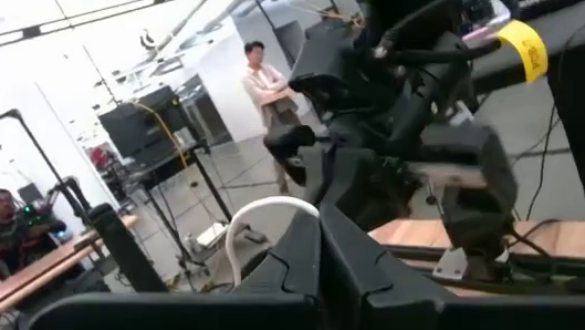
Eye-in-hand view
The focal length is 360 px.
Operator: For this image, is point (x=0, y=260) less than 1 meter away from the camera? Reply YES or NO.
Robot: NO
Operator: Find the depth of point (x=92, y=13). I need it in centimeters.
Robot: 331.4 centimeters
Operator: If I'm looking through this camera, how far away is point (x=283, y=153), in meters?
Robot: 0.294 meters
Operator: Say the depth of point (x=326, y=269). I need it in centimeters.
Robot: 8.6 centimeters
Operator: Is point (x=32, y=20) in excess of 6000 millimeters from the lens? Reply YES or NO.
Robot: NO
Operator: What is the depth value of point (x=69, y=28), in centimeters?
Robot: 320.9 centimeters
